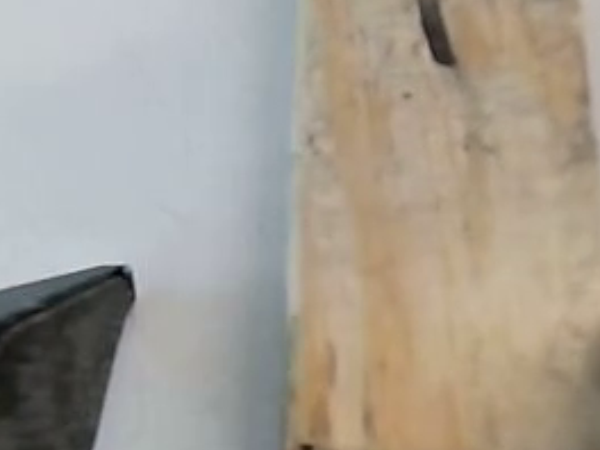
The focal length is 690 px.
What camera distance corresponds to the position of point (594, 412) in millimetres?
75

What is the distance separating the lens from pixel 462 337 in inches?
3.07

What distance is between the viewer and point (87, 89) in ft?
0.364

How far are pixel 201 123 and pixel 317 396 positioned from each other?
0.051m

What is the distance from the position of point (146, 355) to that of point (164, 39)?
51 millimetres

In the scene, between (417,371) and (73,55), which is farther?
(73,55)

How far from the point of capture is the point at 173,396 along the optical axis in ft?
0.319

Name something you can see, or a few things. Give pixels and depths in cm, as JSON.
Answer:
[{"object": "flat-lying leg", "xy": [439, 148], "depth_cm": 8.5}]

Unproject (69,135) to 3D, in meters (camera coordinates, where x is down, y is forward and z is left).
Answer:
(-0.014, 0.109, 0.036)

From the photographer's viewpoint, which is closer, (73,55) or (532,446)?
(532,446)

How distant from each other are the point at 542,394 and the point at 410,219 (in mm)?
25

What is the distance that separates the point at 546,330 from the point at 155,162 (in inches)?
2.47

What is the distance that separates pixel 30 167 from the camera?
0.354ft

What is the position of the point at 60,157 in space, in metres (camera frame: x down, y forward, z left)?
(-0.010, 0.108, 0.037)

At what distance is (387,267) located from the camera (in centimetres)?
8.1

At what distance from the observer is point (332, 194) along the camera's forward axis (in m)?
0.083

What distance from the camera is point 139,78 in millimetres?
111
